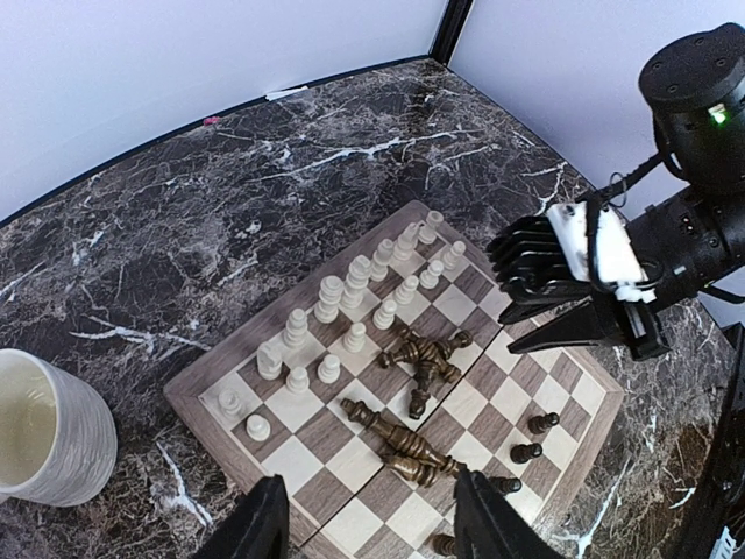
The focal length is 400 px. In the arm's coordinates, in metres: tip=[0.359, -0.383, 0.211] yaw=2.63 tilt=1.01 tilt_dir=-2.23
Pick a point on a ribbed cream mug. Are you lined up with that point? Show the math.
Ribbed cream mug: at (47, 431)
Spot straight below the gripper: (314, 504)
Offset right in the image ~ -0.208 m
Offset up in the image ~ 0.023 m
Image right, in the arm's axes = (cos(yaw), sin(yaw)) = (cos(2.63), sin(2.63)) = (-0.872, 0.490)
Image up, in the arm's axes = (-sin(yaw), cos(yaw)) = (-0.490, -0.872)
Move = offset right * image right + offset up * image up = -0.208 * (-0.872, 0.490) + 0.023 * (-0.490, -0.872) = (0.170, -0.122) m
Goal = tip + move = (0.359, -0.383) + (0.170, -0.122) = (0.529, -0.505) m
Distance to move = sqrt(0.170**2 + (-0.122)**2) = 0.209 m
Lined up (within 0.02 m)? 0.209 >= 0.02, so no
